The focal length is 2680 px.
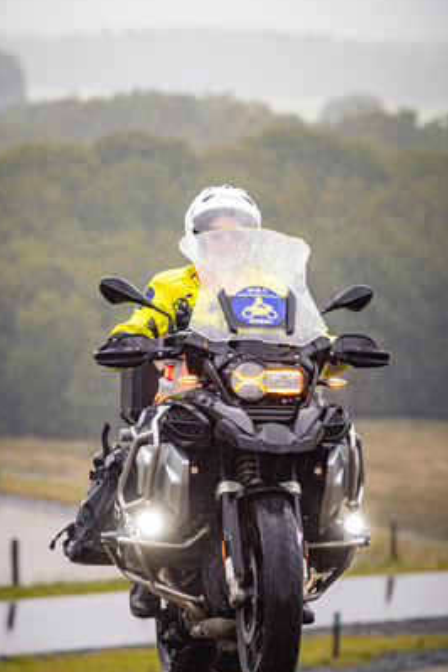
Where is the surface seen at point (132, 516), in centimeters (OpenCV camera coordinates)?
(-43, 85, 1267)

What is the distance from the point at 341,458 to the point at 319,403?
30cm

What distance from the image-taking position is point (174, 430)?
40.0ft

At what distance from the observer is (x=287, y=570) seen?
1095 cm

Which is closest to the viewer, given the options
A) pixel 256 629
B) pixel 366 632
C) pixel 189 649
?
pixel 256 629

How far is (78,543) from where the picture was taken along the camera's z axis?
14354 millimetres

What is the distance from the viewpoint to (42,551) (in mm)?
76521

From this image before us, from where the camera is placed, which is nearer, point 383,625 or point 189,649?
point 189,649

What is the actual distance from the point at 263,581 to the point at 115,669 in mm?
20817

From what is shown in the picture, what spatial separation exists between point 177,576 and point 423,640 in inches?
976

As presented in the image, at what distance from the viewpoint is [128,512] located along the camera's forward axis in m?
12.7

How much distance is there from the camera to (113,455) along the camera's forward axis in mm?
14207

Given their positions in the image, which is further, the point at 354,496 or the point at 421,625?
the point at 421,625

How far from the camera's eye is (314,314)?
12841mm

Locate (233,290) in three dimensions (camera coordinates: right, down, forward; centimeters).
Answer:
(4, -22, 1288)

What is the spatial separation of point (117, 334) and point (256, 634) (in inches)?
82.3

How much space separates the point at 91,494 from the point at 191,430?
7.37 ft

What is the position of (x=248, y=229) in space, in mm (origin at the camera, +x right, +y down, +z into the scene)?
(121, -525, 13275)

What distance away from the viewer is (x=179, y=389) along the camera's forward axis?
42.1ft

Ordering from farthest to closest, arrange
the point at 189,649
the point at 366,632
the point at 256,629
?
1. the point at 366,632
2. the point at 189,649
3. the point at 256,629

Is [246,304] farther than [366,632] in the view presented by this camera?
No

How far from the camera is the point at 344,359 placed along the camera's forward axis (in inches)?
512

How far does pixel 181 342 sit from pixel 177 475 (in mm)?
891
